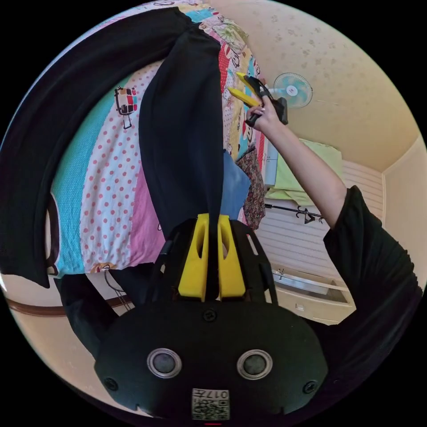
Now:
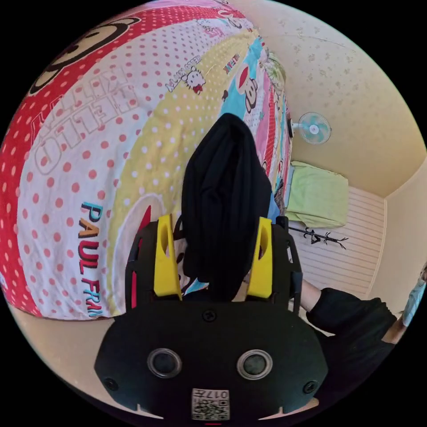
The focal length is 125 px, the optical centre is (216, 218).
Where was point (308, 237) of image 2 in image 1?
[301, 216]
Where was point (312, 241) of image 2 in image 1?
[306, 221]
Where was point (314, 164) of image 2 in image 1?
[302, 137]
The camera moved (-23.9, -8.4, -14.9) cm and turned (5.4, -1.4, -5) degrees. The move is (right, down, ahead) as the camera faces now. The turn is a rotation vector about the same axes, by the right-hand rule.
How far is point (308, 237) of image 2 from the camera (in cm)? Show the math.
In image 1: (301, 216)
Lens distortion: too large to triangulate
Depth by eye ≈ 208.6 cm
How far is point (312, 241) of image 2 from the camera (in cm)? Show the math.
In image 1: (306, 221)
Lens distortion: too large to triangulate
Depth by eye ≈ 199.0 cm
